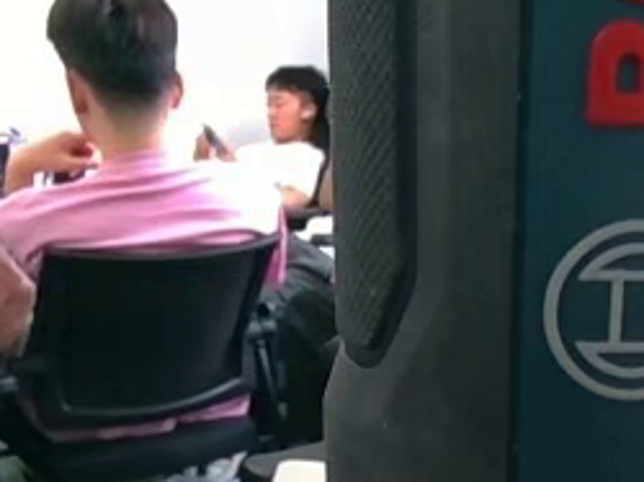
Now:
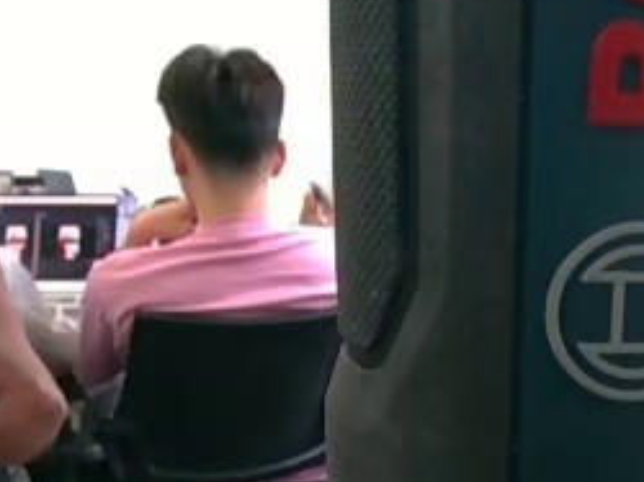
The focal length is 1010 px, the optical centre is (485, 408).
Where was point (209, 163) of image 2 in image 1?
[109, 100]
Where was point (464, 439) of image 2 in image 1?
on the gripper
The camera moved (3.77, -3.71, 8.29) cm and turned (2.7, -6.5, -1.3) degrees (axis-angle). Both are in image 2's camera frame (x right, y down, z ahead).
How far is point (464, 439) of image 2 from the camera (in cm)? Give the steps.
In image 1: it moves with the camera, so can't triangulate
Depth ≈ 6.7 cm
